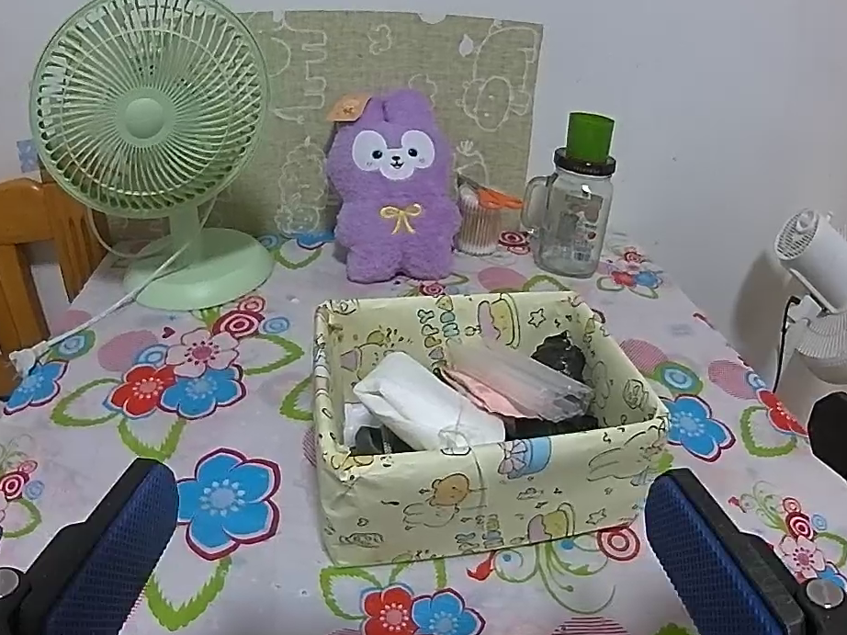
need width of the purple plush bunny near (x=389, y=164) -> 12.2 cm
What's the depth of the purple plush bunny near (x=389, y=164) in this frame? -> 59.2 cm
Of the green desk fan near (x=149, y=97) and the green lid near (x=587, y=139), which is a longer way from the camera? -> the green lid
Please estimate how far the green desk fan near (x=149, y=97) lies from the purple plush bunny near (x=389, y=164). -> 27.0 cm
